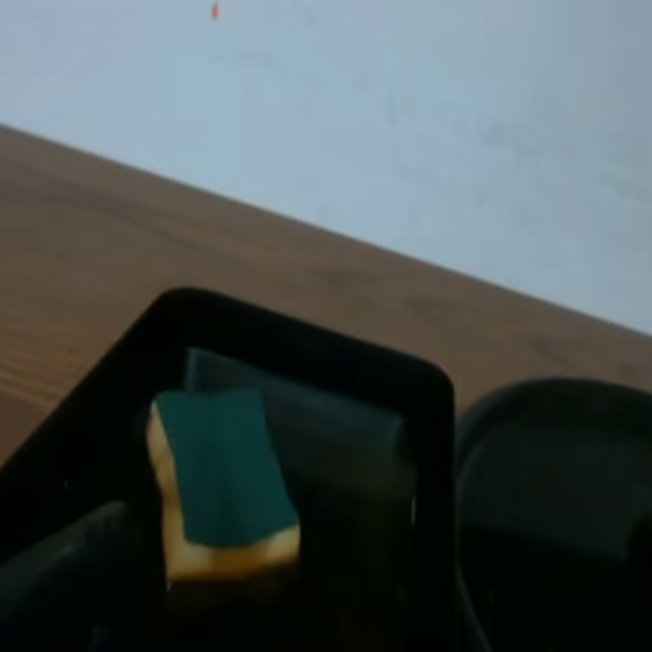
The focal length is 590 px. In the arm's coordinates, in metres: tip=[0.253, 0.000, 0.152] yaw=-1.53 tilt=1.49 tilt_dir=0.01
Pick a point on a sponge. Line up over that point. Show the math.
Sponge: at (230, 531)
Where the gripper would land: below the image
Offset right in the image ~ -0.023 m
Offset up in the image ~ 0.101 m
Image right, in the arm's axes = (cos(yaw), sin(yaw)) = (cos(-1.53), sin(-1.53)) = (0.041, -0.999)
Image up, in the arm's axes = (-sin(yaw), cos(yaw)) = (0.999, 0.041)
Move = offset right * image right + offset up * image up = -0.023 * (0.041, -0.999) + 0.101 * (0.999, 0.041) = (0.100, 0.027) m
Target = tip + move = (0.253, 0.000) + (0.100, 0.027) = (0.353, 0.027) m
Length of the move = sqrt(0.100**2 + 0.027**2) = 0.104 m
Already lined up (within 0.02 m)? 0.104 >= 0.02, so no
